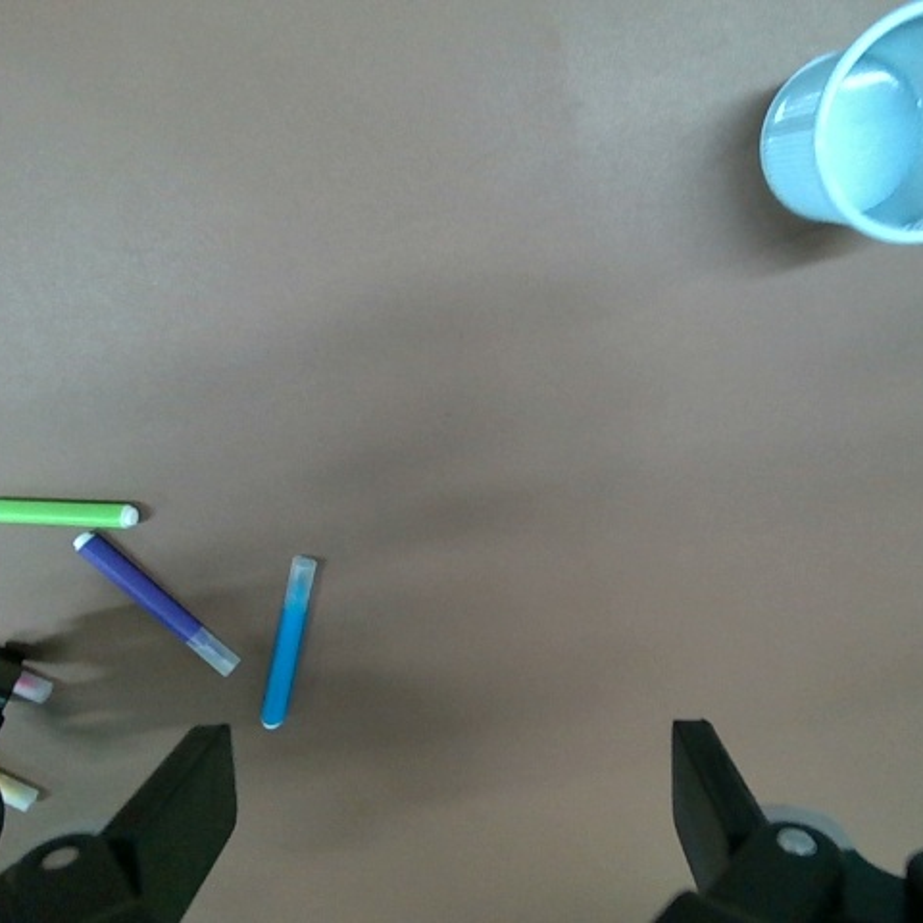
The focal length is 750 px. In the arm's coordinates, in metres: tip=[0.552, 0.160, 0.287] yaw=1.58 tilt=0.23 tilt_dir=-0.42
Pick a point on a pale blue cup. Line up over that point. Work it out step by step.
Pale blue cup: pixel (902, 135)
Spot straight below the gripper: (525, 409)
Gap right in the image: about 0.191 m
Gap up in the image: about 0.145 m
Image right, in the arm's axes = (cos(yaw), sin(yaw)) = (cos(1.58), sin(1.58)) = (-0.009, 1.000)
Image up, in the arm's axes = (-sin(yaw), cos(yaw)) = (-1.000, -0.009)
Move = gap right * image right + gap up * image up = 0.191 * (-0.009, 1.000) + 0.145 * (-1.000, -0.009) = (-0.147, 0.190) m
New position = tip + move = (0.552, 0.160) + (-0.147, 0.190) = (0.405, 0.350) m
Distance to move = sqrt((-0.147)^2 + 0.190^2) = 0.240 m
Lined up before moving (within 0.02 m)? 0.240 >= 0.02, so no
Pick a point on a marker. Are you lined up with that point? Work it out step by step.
Marker: pixel (95, 548)
Spot straight below the gripper: (525, 409)
Gap right in the image: about -0.277 m
Gap up in the image: about -0.092 m
Image right, in the arm's axes = (cos(yaw), sin(yaw)) = (cos(1.58), sin(1.58)) = (-0.009, 1.000)
Image up, in the arm's axes = (-sin(yaw), cos(yaw)) = (-1.000, -0.009)
Move = gap right * image right + gap up * image up = -0.277 * (-0.009, 1.000) + (-0.092) * (-1.000, -0.009) = (0.094, -0.276) m
New position = tip + move = (0.552, 0.160) + (0.094, -0.276) = (0.646, -0.116) m
Distance to move = sqrt(0.094^2 + (-0.276)^2) = 0.292 m
Lined up (within 0.02 m)? 0.292 >= 0.02, so no
